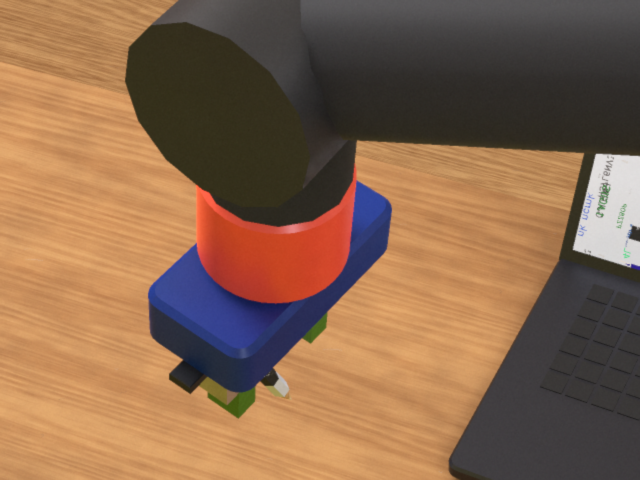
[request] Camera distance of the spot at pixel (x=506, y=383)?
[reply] 1.2 m
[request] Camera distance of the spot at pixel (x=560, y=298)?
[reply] 1.3 m
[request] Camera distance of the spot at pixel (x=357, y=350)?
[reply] 1.3 m
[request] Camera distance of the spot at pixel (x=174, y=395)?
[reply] 1.2 m
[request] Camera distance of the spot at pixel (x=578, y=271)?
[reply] 1.3 m
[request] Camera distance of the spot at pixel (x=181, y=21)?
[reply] 0.6 m
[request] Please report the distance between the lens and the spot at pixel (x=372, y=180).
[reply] 1.4 m
